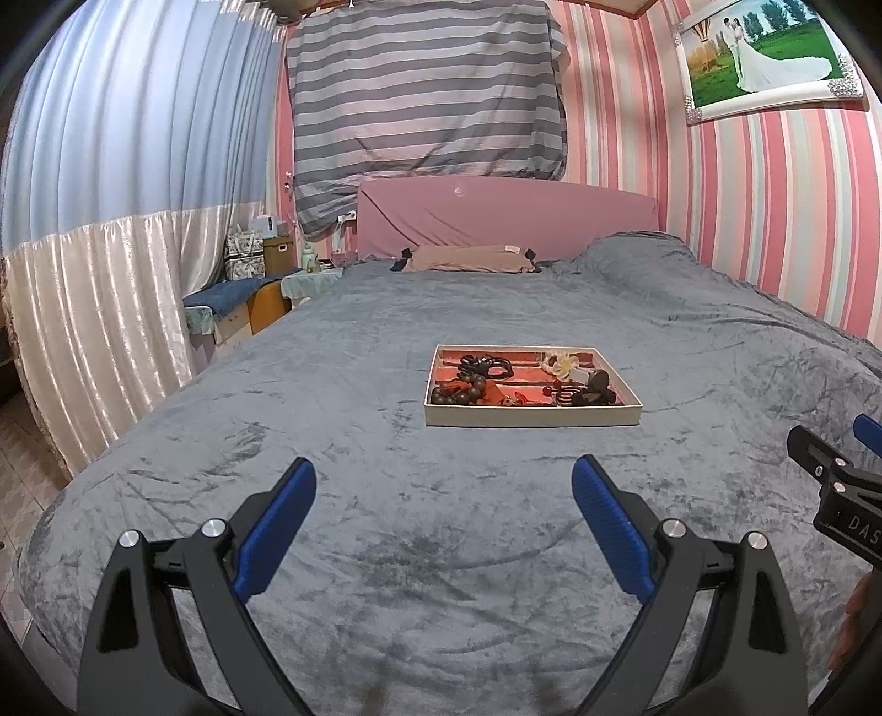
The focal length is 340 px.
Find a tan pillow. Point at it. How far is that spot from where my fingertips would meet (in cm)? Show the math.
Where the fingertips would meet: at (441, 449), depth: about 13.1 cm
Tan pillow: at (469, 258), depth: about 183.8 cm
Forward = object depth - fingertip depth = 183.8 - 13.1 = 170.7 cm
Right of the fingertips: about 15.0 cm
Down from the fingertips: about -60.9 cm
Total distance = sqrt(forward^2 + right^2 + down^2) = sqrt(170.7^2 + 15.0^2 + (-60.9)^2) = 181.9 cm
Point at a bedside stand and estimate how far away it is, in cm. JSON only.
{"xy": [243, 309], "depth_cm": 176.3}
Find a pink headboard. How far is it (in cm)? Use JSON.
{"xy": [507, 221], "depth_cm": 192.5}
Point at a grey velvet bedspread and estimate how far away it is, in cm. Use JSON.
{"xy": [386, 496], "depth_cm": 35.3}
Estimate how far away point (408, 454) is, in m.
0.420
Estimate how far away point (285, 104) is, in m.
1.712
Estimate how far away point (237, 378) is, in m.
0.602
